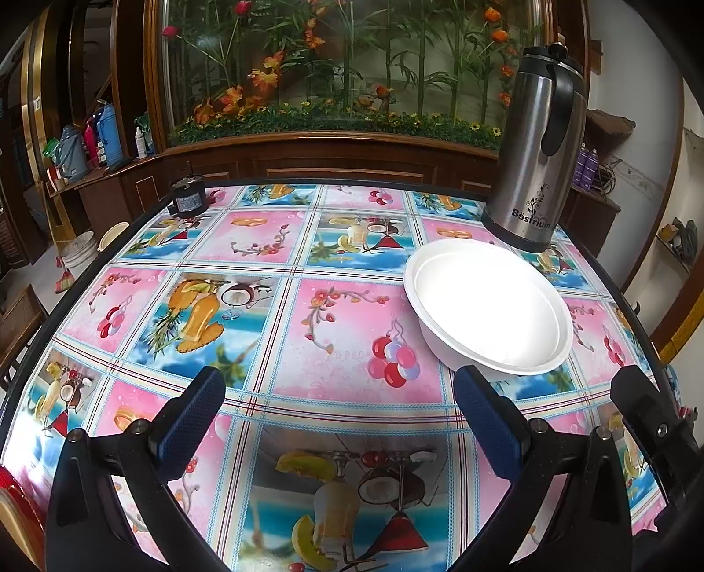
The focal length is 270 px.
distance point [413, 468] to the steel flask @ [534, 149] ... 364 mm
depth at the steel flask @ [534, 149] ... 241 mm
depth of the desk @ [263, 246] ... 312 mm
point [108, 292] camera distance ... 246 mm
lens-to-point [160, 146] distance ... 952 mm
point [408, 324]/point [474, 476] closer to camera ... point [474, 476]
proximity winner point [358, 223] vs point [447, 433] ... point [447, 433]
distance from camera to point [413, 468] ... 136 mm
